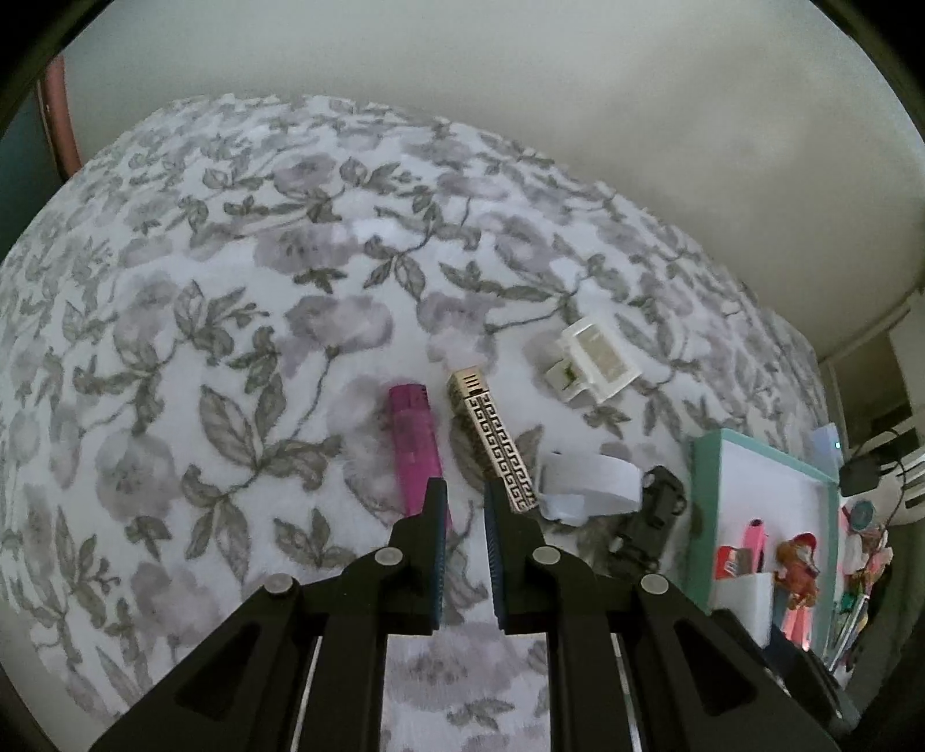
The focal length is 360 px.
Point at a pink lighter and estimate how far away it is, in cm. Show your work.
Pixel: (412, 421)
Endpoints: (395, 452), (436, 444)
Size in the image = sqrt((436 - 395)^2 + (452 - 444)^2) = 42 px
True size ≈ 2.2 cm
Distance from the camera = focal length * true size / size in the image = 360 * 2.2 / 42 = 18.9 cm
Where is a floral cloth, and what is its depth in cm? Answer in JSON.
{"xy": [213, 306], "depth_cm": 18.6}
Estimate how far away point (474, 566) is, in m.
0.17
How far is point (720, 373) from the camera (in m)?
0.27
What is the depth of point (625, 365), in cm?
20.4
